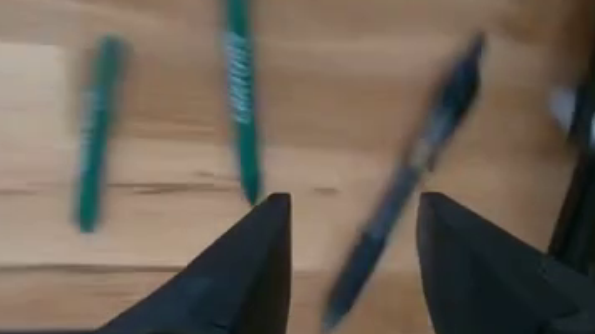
| viewer distance to the black pen at pixel (411, 176) | 22.0 cm |
| farther from lens, the spot at (298, 289) or the spot at (311, 101) | The spot at (298, 289) |
| viewer distance to the spot at (457, 164) | 22.0 cm |
| spatial distance the spot at (428, 106) to the black pen at pixel (411, 176) | 3.0 cm |
